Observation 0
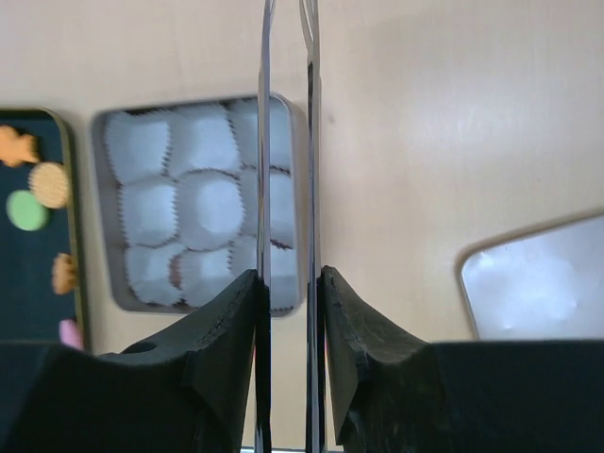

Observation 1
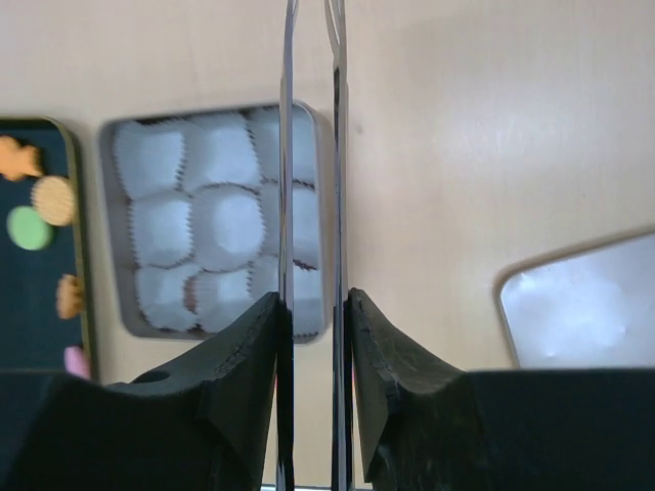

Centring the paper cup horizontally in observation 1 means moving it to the right.
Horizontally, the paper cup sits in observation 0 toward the left.
